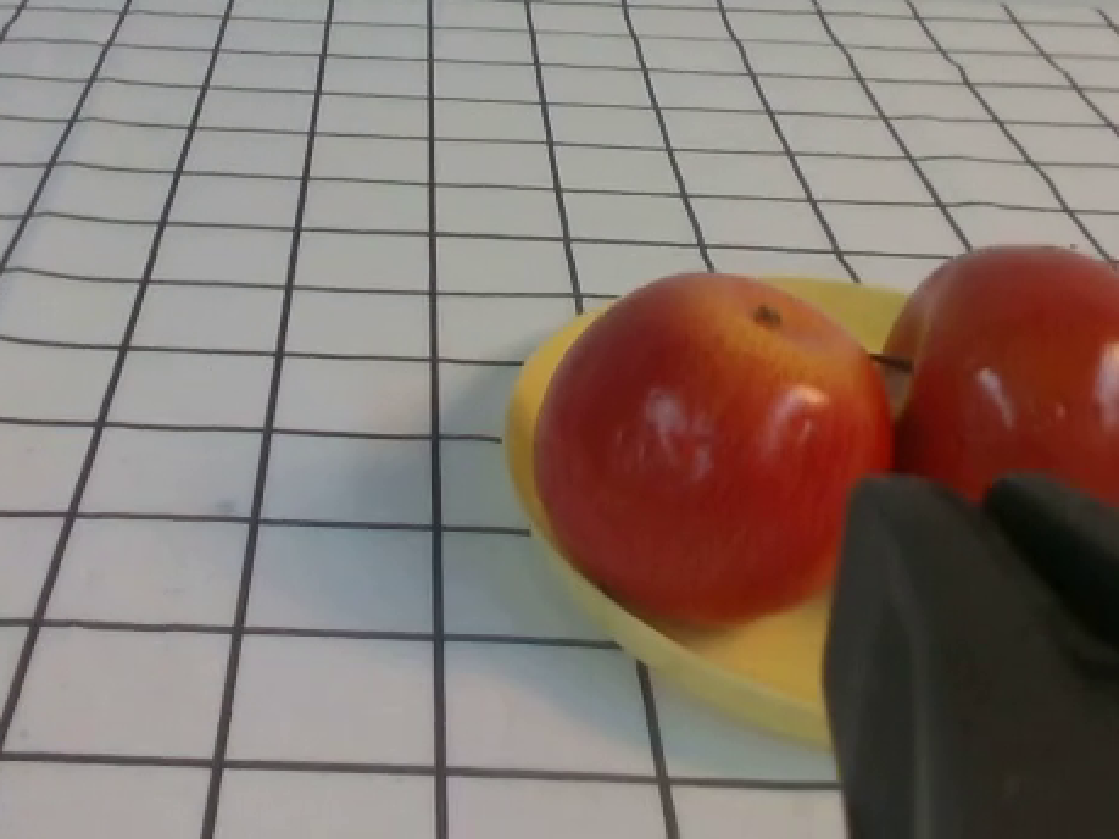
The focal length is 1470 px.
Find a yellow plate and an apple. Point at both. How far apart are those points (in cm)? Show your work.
Yellow plate: at (756, 669), depth ≈ 34.4 cm
Apple: at (713, 418), depth ≈ 31.7 cm
Offset across the image ≈ 6.3 cm
Depth offset = 34.4 - 31.7 = 2.7 cm
Distance = √(offset across the image² + depth offset²) = √(6.3² + 2.7²) = 6.9 cm
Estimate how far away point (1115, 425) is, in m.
0.325
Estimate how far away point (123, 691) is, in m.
0.340
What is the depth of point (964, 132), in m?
0.611
